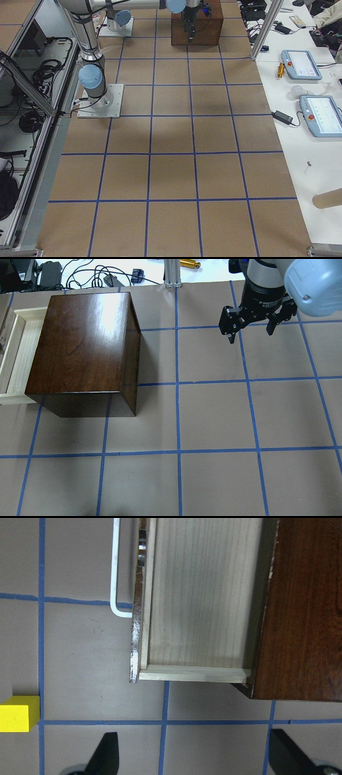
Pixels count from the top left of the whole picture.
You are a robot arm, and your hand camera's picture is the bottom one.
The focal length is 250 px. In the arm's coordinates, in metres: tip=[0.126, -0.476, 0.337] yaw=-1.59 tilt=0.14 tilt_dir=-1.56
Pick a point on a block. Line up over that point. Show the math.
Block: at (18, 713)
Where the gripper would land: (164, 677)
Gap right in the picture ≈ -0.243 m
Gap up in the picture ≈ -0.079 m
Picture right, in the arm's axes = (cos(yaw), sin(yaw)) = (cos(-1.59), sin(-1.59)) = (-0.019, -1.000)
Picture up, in the arm's axes = (-sin(yaw), cos(yaw)) = (1.000, -0.019)
Move = gap right · picture right + gap up · picture up = -0.243 · (-0.019, -1.000) + (-0.079) · (1.000, -0.019) = (-0.074, 0.245) m
Target = tip + move = (0.126, -0.476) + (-0.074, 0.245) = (0.052, -0.231) m
Distance to move = √((-0.074)² + 0.245²) = 0.256 m
Lined up to begin with (within 0.02 m)? 0.256 ≥ 0.02, so no
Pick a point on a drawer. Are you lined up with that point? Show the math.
Drawer: at (198, 598)
Where the gripper would land: (164, 677)
Gap right in the picture ≈ 0.059 m
Gap up in the picture ≈ 0.106 m
Picture right, in the arm's axes = (cos(yaw), sin(yaw)) = (cos(-1.59), sin(-1.59)) = (-0.019, -1.000)
Picture up, in the arm's axes = (-sin(yaw), cos(yaw)) = (1.000, -0.019)
Move = gap right · picture right + gap up · picture up = 0.059 · (-0.019, -1.000) + 0.106 · (1.000, -0.019) = (0.105, -0.061) m
Target = tip + move = (0.126, -0.476) + (0.105, -0.061) = (0.231, -0.537) m
Distance to move = √(0.105² + (-0.061)²) = 0.121 m
Lined up (within 0.02 m)? 0.121 ≥ 0.02, so no
